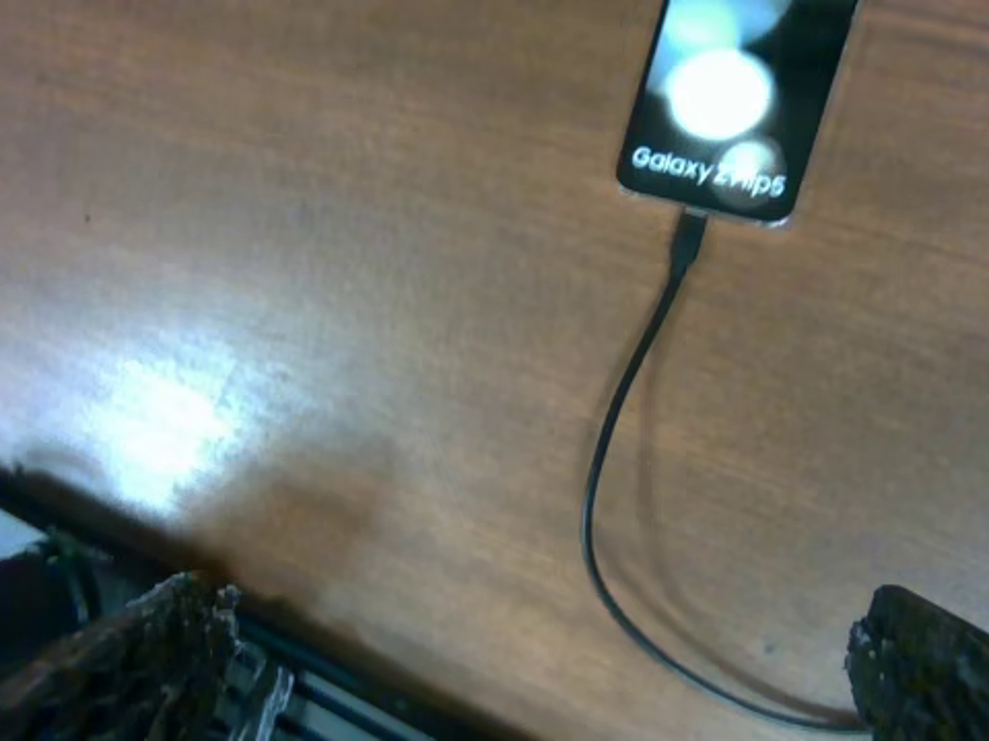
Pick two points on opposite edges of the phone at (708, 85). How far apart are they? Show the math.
Physical size ≈ 7.1 cm
Endpoints: (645, 67), (821, 118)
Size in the image = sqrt((821 - 645)^2 + (118 - 67)^2) = 183 px
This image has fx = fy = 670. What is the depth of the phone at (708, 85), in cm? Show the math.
Distance from the camera = focal length * physical size / size in the image = 670 * 7.1 / 183 = 26.0 cm
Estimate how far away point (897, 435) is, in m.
0.247
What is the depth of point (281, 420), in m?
0.330
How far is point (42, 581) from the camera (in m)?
0.308
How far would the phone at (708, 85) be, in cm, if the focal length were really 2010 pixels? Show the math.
Distance from the camera = focal length * physical size / size in the image = 2010 * 7.1 / 183 = 78.0 cm
